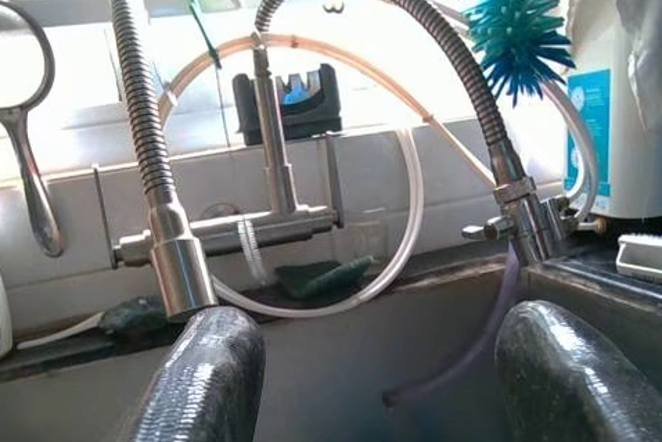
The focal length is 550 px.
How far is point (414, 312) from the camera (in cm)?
48.9
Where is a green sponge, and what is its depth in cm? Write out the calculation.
Pixel: (305, 281)
Edge pixels: (282, 284), (363, 274)
Span in the image = sqrt((363 - 282)^2 + (284 - 274)^2) = 82 px
True span: about 7.1 cm
Distance from the camera = focal length * true span / span in the image = 550 * 7.1 / 82 = 47.6 cm
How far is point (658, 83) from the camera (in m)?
0.392
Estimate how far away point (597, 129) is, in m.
0.450
